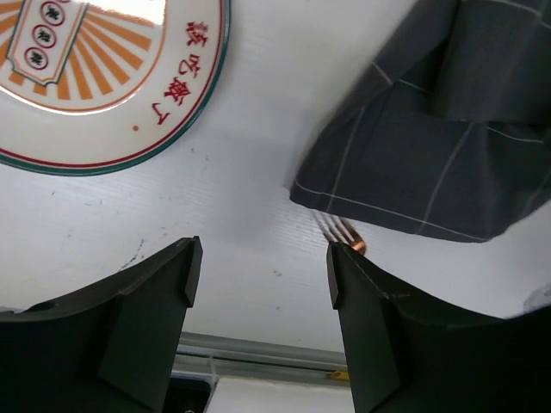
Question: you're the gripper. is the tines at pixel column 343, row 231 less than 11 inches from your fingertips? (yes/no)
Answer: Yes

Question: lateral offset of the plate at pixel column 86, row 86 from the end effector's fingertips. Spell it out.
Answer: Five inches left

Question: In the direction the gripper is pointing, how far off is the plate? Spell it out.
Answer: Four inches

